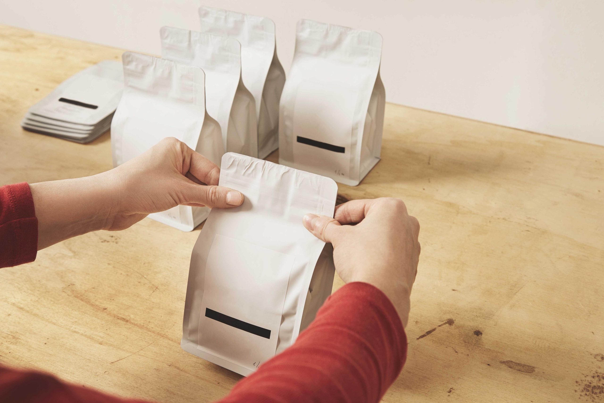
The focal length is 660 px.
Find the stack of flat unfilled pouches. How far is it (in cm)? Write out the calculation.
Pixel: (79, 105)
Opposite edges: (33, 132), (122, 76)
Size in the image = sqrt((122 - 33)^2 + (132 - 76)^2) = 105 px
Actual size: about 15.0 cm
Depth = focal length * actual size / size in the image = 660 * 15.0 / 105 = 94.3 cm
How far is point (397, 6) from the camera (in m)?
0.973
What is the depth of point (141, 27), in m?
1.225
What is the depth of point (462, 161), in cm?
86.9
